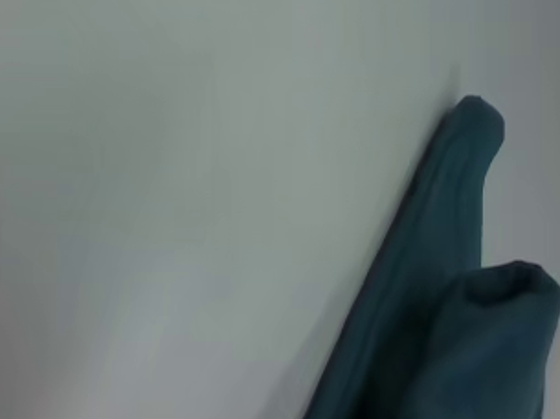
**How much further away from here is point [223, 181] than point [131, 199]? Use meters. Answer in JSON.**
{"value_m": 0.034}

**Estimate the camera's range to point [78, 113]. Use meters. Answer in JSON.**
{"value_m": 0.152}

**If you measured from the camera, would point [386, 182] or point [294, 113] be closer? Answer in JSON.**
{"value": "point [294, 113]"}

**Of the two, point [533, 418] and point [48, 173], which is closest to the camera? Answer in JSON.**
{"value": "point [48, 173]"}

